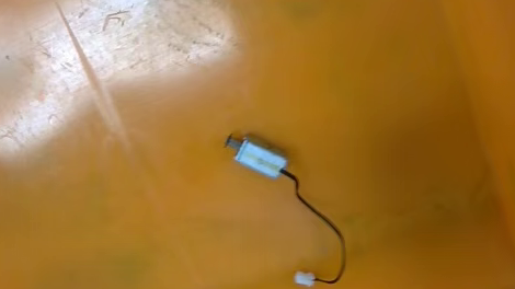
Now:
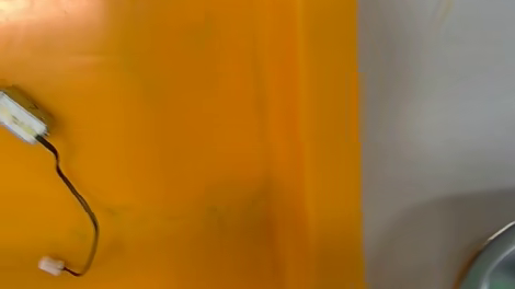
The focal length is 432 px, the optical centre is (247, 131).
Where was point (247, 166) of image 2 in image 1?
[466, 151]
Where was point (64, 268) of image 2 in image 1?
[315, 279]
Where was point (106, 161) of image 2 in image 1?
[336, 177]
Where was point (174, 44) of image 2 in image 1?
[376, 59]
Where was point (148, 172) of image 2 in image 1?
[374, 178]
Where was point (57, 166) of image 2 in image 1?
[297, 192]
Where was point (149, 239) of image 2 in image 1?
[386, 238]
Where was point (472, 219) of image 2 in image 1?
out of view
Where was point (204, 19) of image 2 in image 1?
[399, 29]
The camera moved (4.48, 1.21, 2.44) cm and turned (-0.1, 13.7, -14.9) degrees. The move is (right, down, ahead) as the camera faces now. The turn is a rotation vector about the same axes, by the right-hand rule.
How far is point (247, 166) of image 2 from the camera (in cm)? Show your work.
In image 1: (466, 151)
Lens distortion: small
Without the rotation = (466, 151) rotated by (0.1, -13.7, 14.9) degrees = (338, 187)
Disparity in x = 338 − 247 = 91 px
Pixels from centre = 338 − 247 = 91 px
Depth = (focal length × move right − pixels from centre × move ahead) / disparity = (432 × 4.48 − 91 × 2.44) / 91 = (1935.36 − 222.04) / 91 = 1713.32 / 91 = 18.8 cm
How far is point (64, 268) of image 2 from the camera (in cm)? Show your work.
In image 1: (315, 279)
Lens distortion: small
Without the rotation = (315, 279) rotated by (0.1, -13.7, 14.9) degrees = (172, 278)
Disparity in x = 172 − 64 = 108 px
Pixels from centre = 172 − 247 = -75 px
Depth = (focal length × move right − pixels from centre × move ahead) / disparity = (432 × 4.48 − (-75) × 2.44) / 108 = (1935.36 − (-183)) / 108 = 2118.36 / 108 = 19.6 cm
